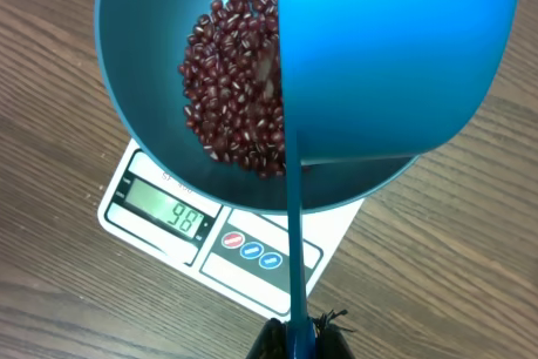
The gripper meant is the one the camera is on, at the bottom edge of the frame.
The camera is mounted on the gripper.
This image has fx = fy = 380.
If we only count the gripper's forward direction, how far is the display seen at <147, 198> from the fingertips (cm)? 15.8 cm
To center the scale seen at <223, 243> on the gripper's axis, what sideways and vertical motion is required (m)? left 0.061 m, down 0.060 m
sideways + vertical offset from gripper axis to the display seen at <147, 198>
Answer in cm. left 11.1 cm, down 3.2 cm
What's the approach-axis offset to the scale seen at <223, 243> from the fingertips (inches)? 5.8 in
